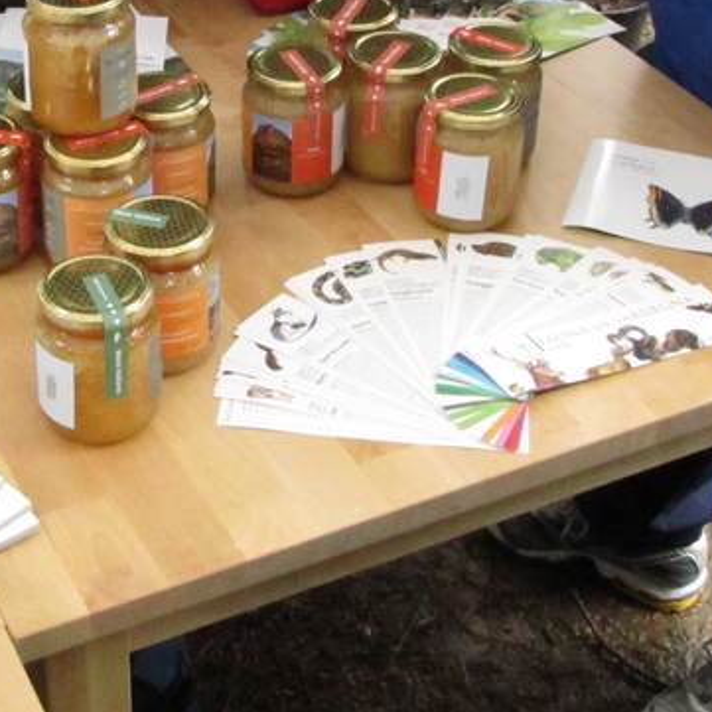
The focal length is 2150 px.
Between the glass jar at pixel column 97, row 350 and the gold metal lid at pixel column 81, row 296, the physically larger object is the glass jar.
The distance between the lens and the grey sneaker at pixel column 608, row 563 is 2.1 m.
